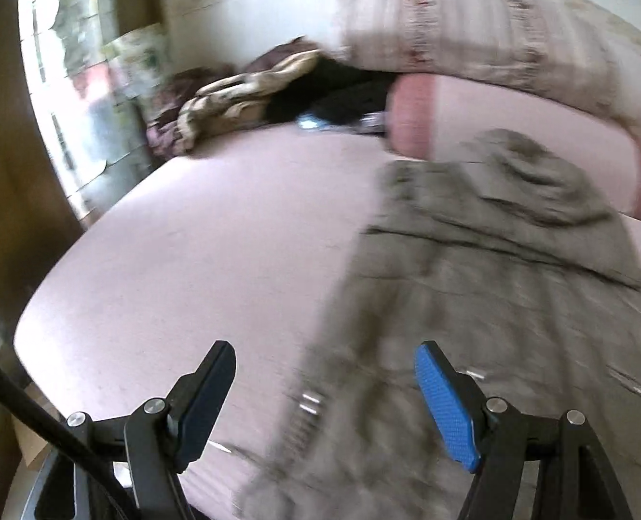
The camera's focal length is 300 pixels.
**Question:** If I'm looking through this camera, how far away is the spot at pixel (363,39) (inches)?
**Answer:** Its depth is about 22.5 in.

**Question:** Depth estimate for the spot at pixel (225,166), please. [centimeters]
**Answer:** 60.1 cm from the camera.

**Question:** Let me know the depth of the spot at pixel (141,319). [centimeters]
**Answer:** About 30.4 cm.

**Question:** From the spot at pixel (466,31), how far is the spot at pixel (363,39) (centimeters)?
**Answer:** The distance is about 25.2 cm.

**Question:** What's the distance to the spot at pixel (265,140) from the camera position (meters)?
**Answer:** 0.681 m, roughly.

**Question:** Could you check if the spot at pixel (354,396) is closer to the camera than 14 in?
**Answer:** yep

